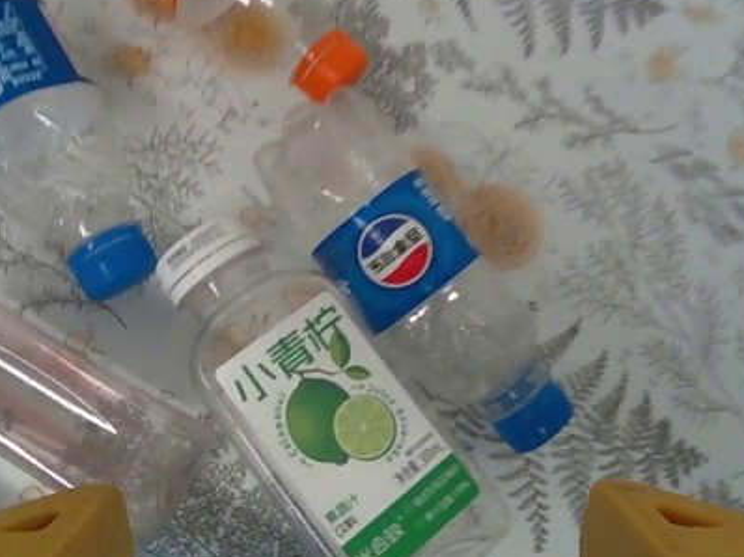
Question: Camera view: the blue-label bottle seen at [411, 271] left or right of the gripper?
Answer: Right.

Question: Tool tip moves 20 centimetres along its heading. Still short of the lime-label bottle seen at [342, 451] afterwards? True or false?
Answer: False.

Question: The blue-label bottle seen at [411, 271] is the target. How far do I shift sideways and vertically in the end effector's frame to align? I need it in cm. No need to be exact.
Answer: Right: 2 centimetres and down: 5 centimetres.

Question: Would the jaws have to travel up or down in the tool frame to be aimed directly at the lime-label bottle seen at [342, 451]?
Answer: Down.

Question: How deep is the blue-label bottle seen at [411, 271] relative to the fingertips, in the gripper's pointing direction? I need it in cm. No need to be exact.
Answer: 17 centimetres.

